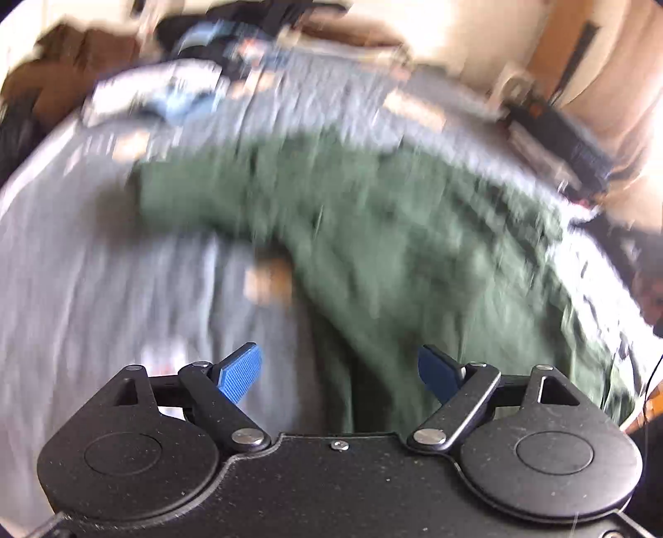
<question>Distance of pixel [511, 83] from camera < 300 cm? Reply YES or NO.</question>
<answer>YES</answer>
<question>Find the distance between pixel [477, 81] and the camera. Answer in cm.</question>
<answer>It's roughly 166.8 cm from the lens.</answer>
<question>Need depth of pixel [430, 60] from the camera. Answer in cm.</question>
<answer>It's 153.5 cm away.</answer>
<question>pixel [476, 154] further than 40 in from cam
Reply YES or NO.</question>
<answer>NO</answer>
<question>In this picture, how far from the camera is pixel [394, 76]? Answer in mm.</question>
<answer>It's 1069 mm away.</answer>
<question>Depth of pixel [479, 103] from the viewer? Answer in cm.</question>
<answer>The depth is 120.1 cm.</answer>
